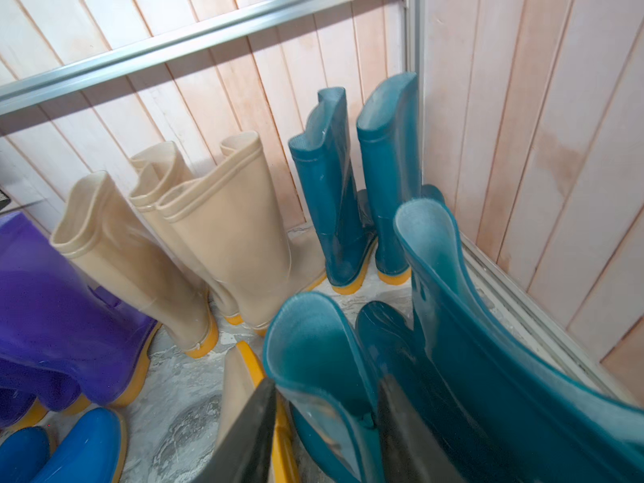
How close are the fingertips to the blue boot @ [318, 148], distance-wise? Roughly is fine.

About 233 mm

how far ahead along the gripper direction is the end purple boot @ [34, 317]
Roughly is fine.

About 169 mm

Which way should the end effector shift to line up with the end purple boot @ [34, 317], left or right?

Left

Which direction and how far sideways to align the fingertips with the beige rain boot @ [101, 237]? Roughly is fine.

242 mm to the left

what's the forward distance to the beige rain boot @ [101, 237] from the fingertips along the tool axis
Roughly is fine.

About 191 mm

